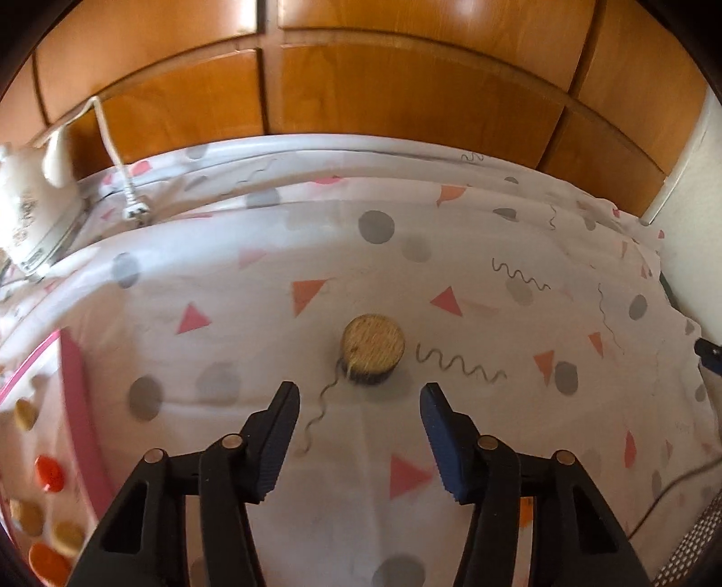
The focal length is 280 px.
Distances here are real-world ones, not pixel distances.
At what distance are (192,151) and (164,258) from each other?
0.171 meters

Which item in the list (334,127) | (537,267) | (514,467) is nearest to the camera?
(514,467)

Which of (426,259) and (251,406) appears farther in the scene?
(426,259)

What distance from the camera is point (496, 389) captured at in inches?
6.59

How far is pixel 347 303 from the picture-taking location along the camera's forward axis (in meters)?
0.192

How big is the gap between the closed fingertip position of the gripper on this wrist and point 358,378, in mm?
33

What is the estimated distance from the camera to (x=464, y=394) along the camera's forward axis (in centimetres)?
16.4

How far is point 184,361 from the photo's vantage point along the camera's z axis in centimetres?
15.3

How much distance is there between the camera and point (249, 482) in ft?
0.204

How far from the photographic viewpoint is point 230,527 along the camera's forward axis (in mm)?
43

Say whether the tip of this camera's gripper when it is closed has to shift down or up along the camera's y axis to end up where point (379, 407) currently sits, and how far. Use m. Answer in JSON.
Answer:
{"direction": "down", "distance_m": 0.020}

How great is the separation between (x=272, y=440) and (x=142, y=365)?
13.6 centimetres

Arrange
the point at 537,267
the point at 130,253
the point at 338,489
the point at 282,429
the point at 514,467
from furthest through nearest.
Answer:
1. the point at 537,267
2. the point at 130,253
3. the point at 338,489
4. the point at 282,429
5. the point at 514,467

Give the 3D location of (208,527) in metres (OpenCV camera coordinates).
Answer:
(-0.034, 0.047, 0.041)

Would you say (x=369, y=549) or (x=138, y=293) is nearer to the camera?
(x=369, y=549)

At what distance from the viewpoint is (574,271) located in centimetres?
21.3

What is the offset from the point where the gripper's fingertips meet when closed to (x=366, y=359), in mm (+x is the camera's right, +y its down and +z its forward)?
(4, -11, 15)

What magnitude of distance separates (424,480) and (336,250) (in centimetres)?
17.3

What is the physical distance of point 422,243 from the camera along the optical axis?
0.226 metres

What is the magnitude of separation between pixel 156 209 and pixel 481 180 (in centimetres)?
38.3

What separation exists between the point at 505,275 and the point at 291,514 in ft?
0.801

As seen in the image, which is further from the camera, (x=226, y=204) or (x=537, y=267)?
(x=537, y=267)

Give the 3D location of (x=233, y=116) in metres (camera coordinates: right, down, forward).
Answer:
(-0.150, -0.237, 0.244)

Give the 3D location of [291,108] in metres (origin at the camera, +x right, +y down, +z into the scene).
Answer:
(-0.078, -0.239, 0.250)

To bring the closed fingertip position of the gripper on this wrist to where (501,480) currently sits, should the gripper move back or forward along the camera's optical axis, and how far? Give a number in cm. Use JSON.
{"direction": "back", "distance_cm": 7.3}

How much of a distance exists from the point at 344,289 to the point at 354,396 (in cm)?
7.7

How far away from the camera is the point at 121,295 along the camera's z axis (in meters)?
0.169
